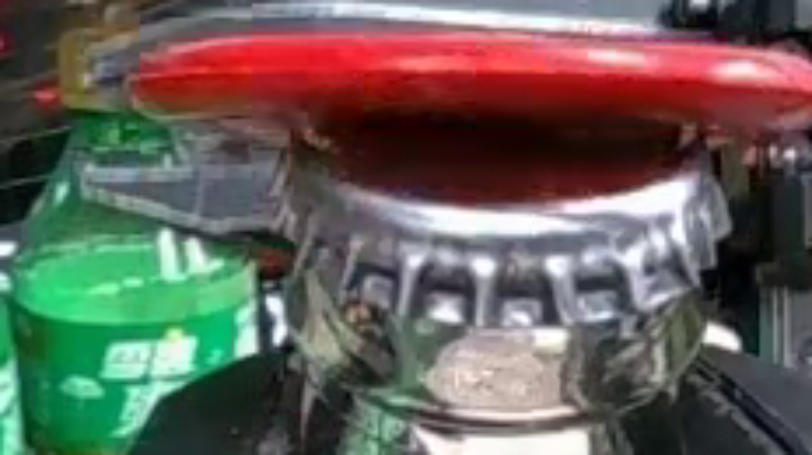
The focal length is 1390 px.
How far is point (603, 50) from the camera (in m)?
0.077
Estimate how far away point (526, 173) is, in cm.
8.4
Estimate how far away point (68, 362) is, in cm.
33.0
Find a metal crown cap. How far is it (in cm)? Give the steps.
Position in the image: (624, 253)
Edge pixels: (287, 236), (714, 243)
Size in the image = √((714 - 287)² + (243 - 236)²) = 427 px
Physical size ≈ 2.7 cm
Depth = focal length · physical size / size in the image = 1390 · 2.7 / 427 = 8.8 cm
